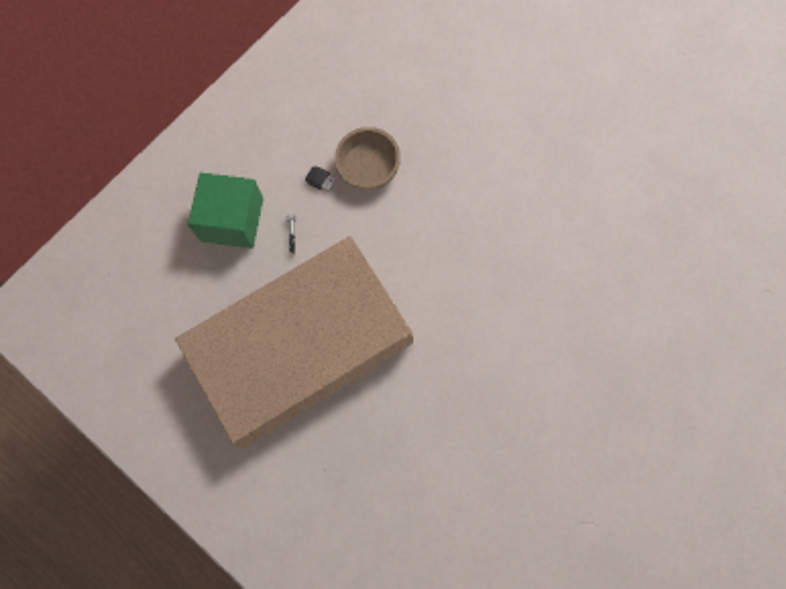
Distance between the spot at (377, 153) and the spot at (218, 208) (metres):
0.175
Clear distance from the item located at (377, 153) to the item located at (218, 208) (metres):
0.080
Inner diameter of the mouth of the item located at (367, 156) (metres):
0.058
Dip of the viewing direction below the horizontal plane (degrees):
75
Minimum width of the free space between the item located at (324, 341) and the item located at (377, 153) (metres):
0.060
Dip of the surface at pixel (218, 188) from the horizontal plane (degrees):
0
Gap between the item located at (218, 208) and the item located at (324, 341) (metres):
0.055
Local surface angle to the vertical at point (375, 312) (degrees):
90
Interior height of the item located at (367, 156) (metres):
0.021
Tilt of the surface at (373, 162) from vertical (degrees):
90
